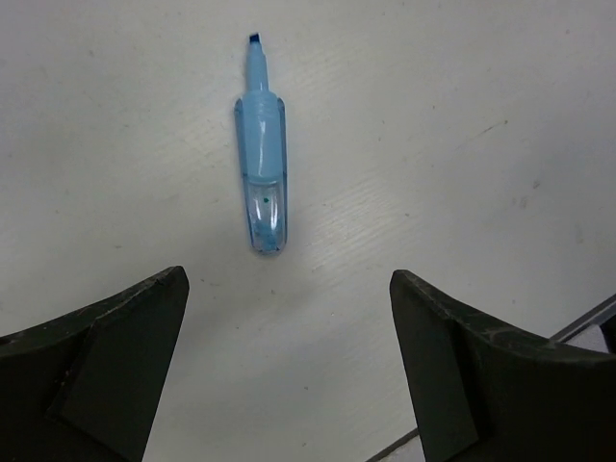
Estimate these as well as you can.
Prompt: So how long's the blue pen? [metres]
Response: The physical length of the blue pen comes to roughly 0.119 m.

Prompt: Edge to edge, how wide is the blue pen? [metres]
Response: From the image, the width of the blue pen is estimated at 0.025 m.

